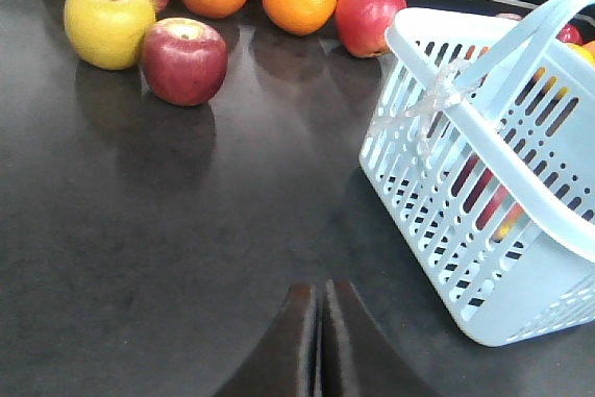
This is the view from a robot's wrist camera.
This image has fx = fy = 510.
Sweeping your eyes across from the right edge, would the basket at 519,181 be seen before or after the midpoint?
before
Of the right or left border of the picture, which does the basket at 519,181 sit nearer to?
right
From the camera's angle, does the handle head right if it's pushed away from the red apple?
yes
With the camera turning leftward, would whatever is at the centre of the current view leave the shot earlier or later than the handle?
later
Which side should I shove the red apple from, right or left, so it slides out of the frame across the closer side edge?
right
